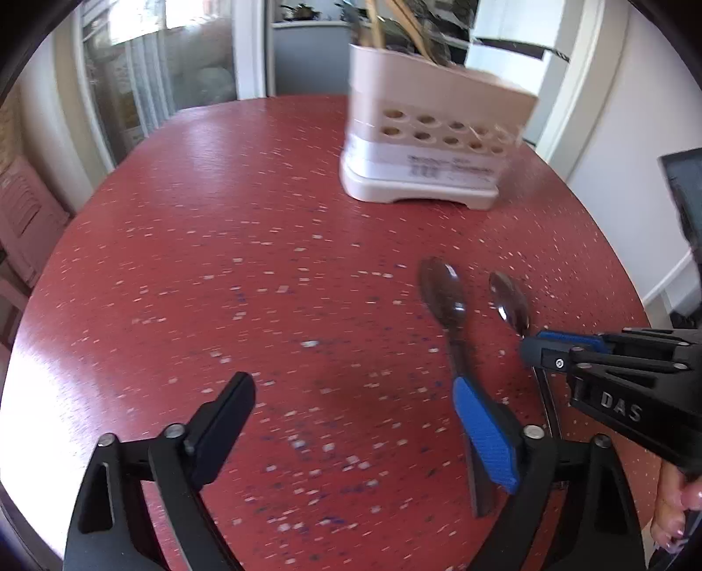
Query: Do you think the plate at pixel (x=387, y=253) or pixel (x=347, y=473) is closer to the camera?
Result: no plate in view
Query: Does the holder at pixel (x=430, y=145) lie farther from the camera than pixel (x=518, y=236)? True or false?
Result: false
